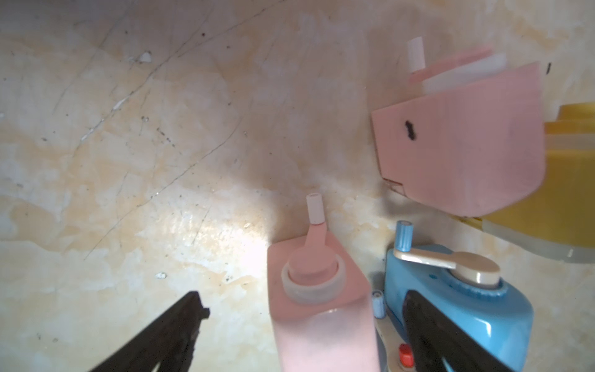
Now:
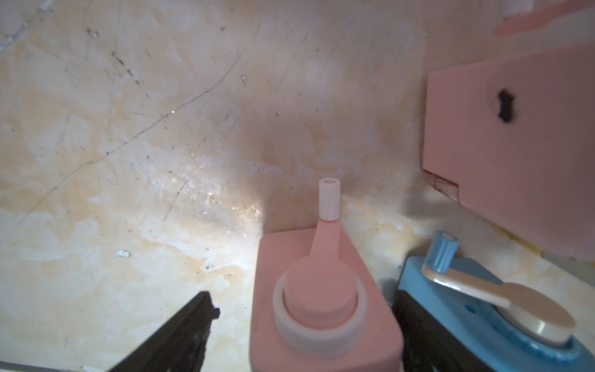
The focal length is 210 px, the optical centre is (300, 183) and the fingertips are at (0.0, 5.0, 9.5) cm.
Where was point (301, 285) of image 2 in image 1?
[299, 260]
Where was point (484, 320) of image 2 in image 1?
[443, 282]
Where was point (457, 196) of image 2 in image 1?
[404, 192]
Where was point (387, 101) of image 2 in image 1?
[347, 134]
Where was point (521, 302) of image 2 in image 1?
[463, 262]
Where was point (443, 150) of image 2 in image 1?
[390, 162]
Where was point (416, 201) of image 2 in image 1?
[384, 203]
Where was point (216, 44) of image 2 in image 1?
[225, 114]
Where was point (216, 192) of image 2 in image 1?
[231, 216]
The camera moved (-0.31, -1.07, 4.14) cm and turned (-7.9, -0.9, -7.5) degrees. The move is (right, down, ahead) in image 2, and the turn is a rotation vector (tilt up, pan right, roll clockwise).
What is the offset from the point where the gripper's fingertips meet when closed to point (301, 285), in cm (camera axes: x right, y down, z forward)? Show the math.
Same point in image 1: (299, 260)
Lens distortion: small
Without the rotation = (299, 260) rotated by (7.9, 0.9, 7.5) degrees = (294, 228)
Disparity in y = 228 - 285 = -57 px
Pixels from centre = 228 - 183 = 45 px
Depth = (focal length * move down - pixels from centre * move ahead) / disparity = (210 * (-1.07) - 45 * 4.14) / (-57) = (-224.7 - 186.3) / (-57) = -411 / (-57) = 7.2 cm
Right of the camera: about 0.0 cm
Down from the camera: about 3.3 cm
Offset = (right, down, depth) - fingertips = (0.0, 3.3, 7.2) - (0.0, 5.0, 9.5) = (0.0, -1.7, -2.3) cm
If I closed now, would that point be between the fingertips? no
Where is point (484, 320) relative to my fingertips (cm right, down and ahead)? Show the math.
Same point in image 1: (443, 282)
Lens distortion: small
Without the rotation = (443, 282) rotated by (7.9, 0.9, 7.5) degrees = (428, 266)
Disparity in x = 428 - 484 = -56 px
Pixels from centre = 428 - 300 = 128 px
Depth = (focal length * move right - pixels from centre * move ahead) / disparity = (210 * (-0.31) - 128 * 4.14) / (-56) = (-65.1 - 529.92) / (-56) = -595.02 / (-56) = 10.6 cm
Right of the camera: about 9.3 cm
Down from the camera: about 6.5 cm
Offset = (right, down, depth) - fingertips = (9.3, 6.5, 10.6) - (0.0, 5.0, 9.5) = (9.3, 1.5, 1.1) cm
If I closed now, would that point be between the fingertips? no
